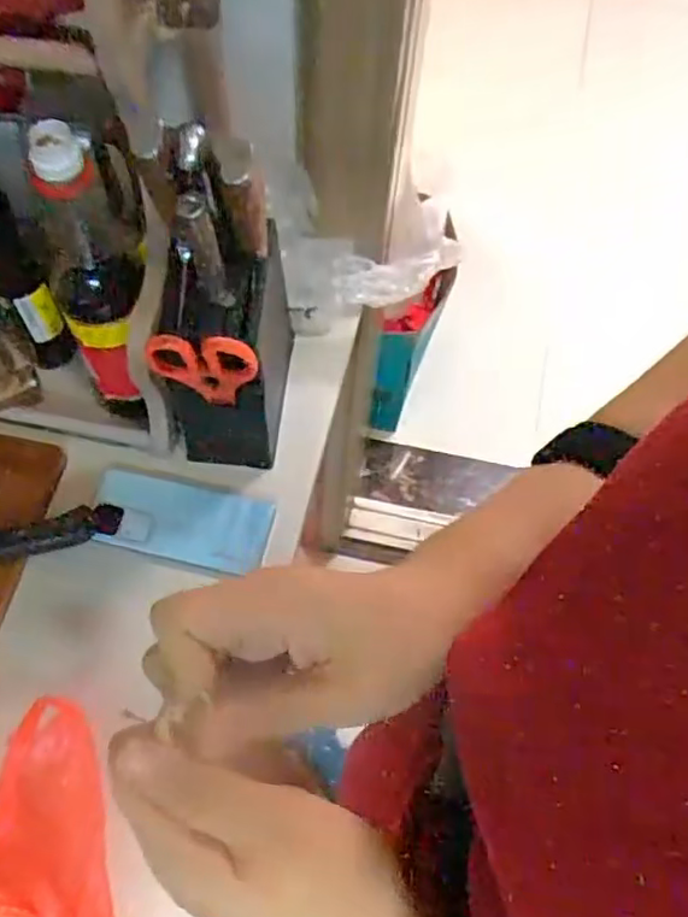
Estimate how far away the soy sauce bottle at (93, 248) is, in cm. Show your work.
Edge pixels: (63, 120), (127, 416)
Actual span parallel to the image plane ≈ 24.0 cm
Apparent span = sqrt((127 - 63)^2 + (416 - 120)^2) = 303 px
Focal length ≈ 730 px
Depth = focal length * actual span / apparent span = 730 * 24.0 / 303 = 57.8 cm
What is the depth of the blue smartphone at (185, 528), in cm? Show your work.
Edge pixels: (97, 500), (267, 542)
Actual span parallel to the image plane ≈ 15.8 cm
Apparent span = sqrt((267 - 97)^2 + (542 - 500)^2) = 175 px
Depth = focal length * actual span / apparent span = 730 * 15.8 / 175 = 65.9 cm
